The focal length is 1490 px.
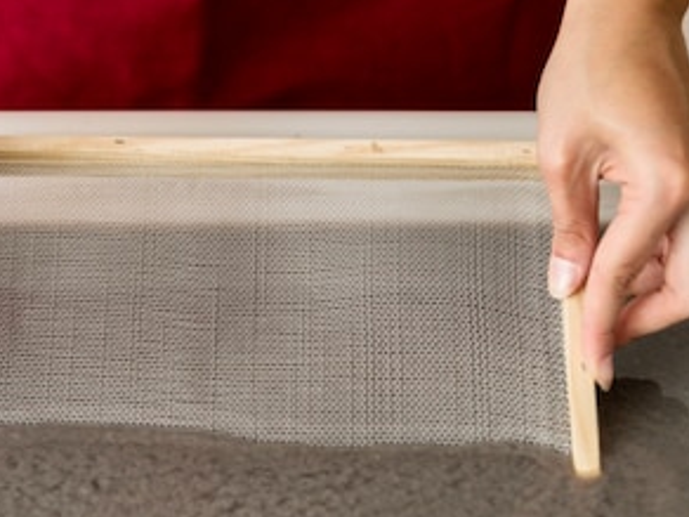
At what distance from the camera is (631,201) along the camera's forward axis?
657 millimetres

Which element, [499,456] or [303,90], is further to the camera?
[303,90]

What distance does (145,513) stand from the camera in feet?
2.15

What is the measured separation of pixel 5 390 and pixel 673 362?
1.08ft

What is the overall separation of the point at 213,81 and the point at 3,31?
137mm

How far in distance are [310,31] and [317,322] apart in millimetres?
262

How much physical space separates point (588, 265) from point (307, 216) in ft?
0.50

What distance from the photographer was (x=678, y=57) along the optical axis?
2.26ft

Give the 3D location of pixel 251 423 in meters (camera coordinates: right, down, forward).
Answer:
(-0.04, 0.08, 0.70)

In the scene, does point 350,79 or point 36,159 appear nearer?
point 36,159

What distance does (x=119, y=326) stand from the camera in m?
0.74

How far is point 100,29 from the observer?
3.05ft

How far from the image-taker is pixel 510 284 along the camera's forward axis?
2.51ft

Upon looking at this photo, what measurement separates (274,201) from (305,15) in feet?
0.69

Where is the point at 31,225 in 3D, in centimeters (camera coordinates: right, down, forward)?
(-16, -2, 77)

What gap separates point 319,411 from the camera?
0.71 meters

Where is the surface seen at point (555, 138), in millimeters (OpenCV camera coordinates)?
(94, -54, 676)

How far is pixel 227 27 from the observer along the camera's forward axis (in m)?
0.93

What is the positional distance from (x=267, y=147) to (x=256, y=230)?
51 millimetres

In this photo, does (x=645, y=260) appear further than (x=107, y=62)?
No

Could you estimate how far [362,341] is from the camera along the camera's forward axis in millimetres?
745
